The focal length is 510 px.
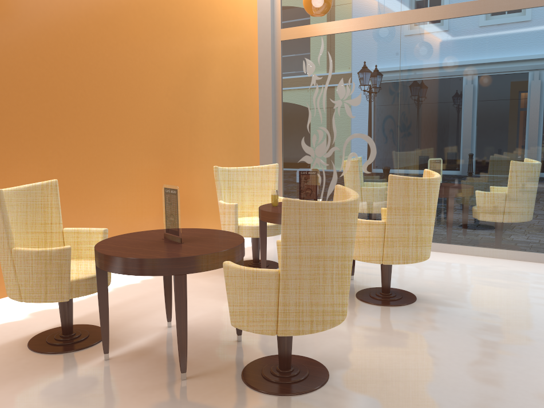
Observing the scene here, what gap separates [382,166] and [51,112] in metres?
3.56

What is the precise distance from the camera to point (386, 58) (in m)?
5.72

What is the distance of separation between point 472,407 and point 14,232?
9.35ft

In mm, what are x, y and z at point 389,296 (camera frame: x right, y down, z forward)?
(931, 730, 4021)

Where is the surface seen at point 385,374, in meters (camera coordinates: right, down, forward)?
(0.62, 0.93, 2.76)

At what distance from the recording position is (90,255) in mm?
3529

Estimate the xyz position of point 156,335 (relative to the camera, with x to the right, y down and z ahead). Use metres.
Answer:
(-0.76, 0.87, 3.35)

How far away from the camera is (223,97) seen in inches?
235

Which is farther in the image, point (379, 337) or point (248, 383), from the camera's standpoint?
point (379, 337)

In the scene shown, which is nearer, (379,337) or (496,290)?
(379,337)

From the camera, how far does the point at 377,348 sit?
3106 millimetres

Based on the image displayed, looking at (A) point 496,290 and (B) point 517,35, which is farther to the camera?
(B) point 517,35

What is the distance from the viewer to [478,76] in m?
5.23

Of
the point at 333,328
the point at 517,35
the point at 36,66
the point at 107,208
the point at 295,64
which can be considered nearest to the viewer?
the point at 333,328

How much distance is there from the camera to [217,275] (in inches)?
189

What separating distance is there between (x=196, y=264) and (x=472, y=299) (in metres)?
2.43

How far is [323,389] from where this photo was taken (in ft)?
8.53

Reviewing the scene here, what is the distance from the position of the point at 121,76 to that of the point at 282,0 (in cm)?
263

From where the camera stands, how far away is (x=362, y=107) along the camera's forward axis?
5939 mm

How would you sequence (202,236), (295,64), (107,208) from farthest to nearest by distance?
(295,64) → (107,208) → (202,236)

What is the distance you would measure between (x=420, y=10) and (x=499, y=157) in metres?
1.78

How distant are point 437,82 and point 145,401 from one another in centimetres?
443

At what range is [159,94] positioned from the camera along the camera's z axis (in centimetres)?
510
